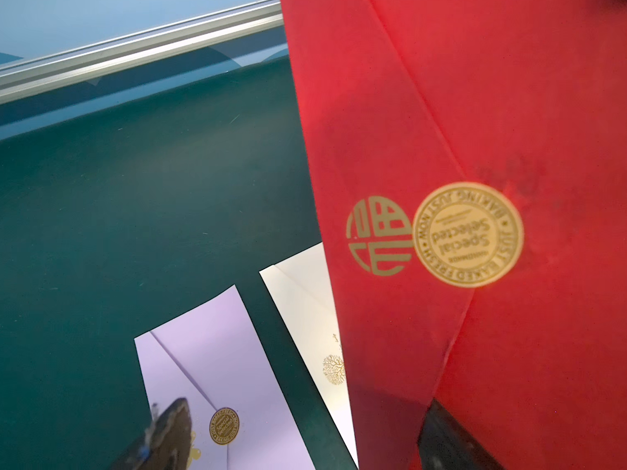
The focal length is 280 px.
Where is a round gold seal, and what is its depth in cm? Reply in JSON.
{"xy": [223, 426], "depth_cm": 23.5}
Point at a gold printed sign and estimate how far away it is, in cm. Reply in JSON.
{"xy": [378, 221], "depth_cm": 7.8}
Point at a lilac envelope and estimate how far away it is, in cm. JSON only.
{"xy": [204, 362], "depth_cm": 25.9}
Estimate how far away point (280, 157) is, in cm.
38.2
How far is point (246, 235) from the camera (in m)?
0.324
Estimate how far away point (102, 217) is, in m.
0.344
